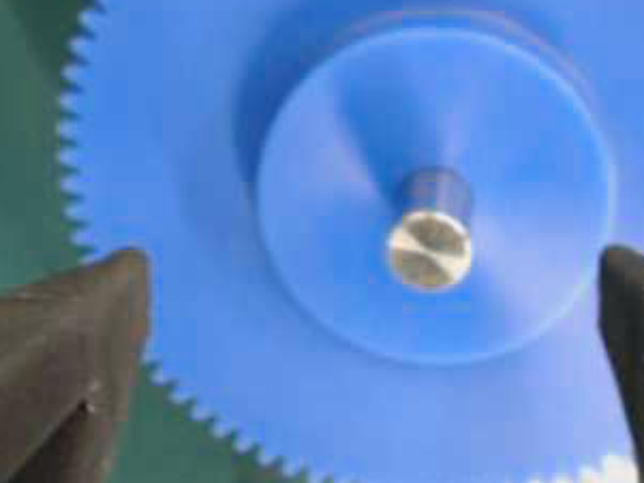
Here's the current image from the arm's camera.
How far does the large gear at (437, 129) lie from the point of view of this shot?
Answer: approx. 21.0cm
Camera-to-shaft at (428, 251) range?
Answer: approx. 19.9cm
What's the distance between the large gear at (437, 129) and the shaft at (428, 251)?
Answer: approx. 2.2cm
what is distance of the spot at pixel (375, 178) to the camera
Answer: approx. 21.4cm
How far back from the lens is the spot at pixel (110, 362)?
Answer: approx. 15.4cm
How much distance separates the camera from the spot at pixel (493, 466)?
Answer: approx. 24.2cm
